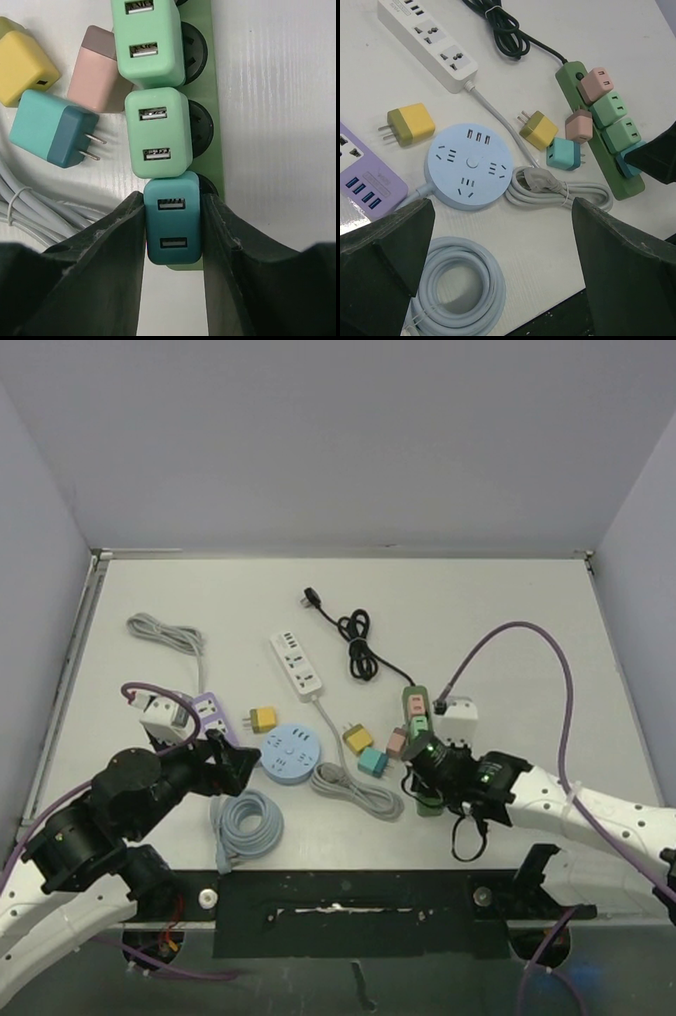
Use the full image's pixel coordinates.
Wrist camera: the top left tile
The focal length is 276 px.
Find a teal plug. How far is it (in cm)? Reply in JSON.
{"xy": [172, 228], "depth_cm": 12.4}
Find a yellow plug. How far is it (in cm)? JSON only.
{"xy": [9, 60], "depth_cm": 17.4}
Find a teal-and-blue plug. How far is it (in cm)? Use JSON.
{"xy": [54, 130], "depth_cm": 17.9}
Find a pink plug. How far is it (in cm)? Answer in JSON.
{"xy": [98, 70], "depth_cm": 15.6}
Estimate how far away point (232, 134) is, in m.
0.19
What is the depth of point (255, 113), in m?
0.19
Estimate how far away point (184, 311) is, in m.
0.22
